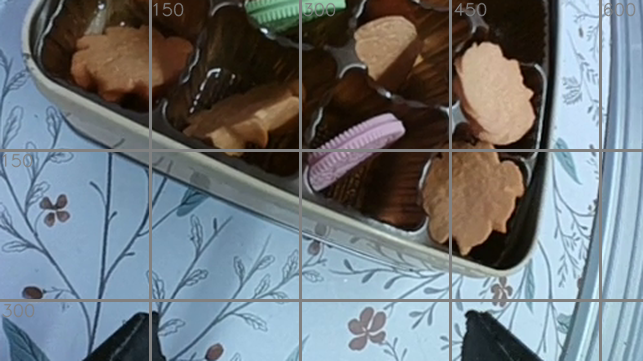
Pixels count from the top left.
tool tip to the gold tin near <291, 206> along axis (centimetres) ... 3.7
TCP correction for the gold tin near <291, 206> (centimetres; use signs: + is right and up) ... -0.6, 1.1
